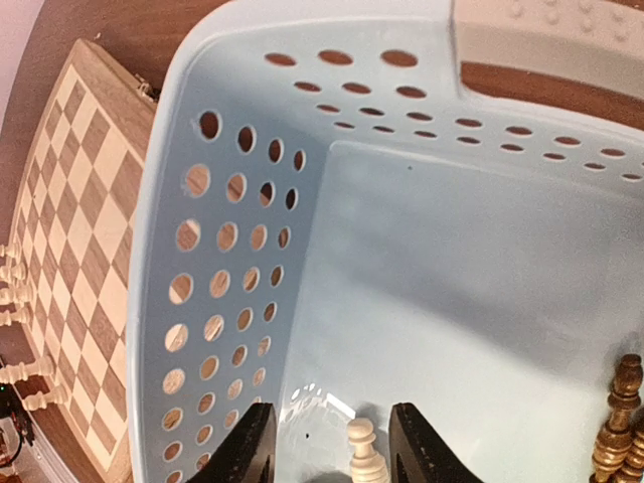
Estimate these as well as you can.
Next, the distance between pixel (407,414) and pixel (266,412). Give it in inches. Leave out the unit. 1.6
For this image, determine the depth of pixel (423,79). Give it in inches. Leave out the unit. 2.8
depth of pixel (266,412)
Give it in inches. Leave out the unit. 3.6
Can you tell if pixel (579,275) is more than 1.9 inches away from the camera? Yep.
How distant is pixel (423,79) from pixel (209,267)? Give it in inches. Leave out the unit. 3.0
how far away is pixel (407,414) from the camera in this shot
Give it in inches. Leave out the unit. 3.2
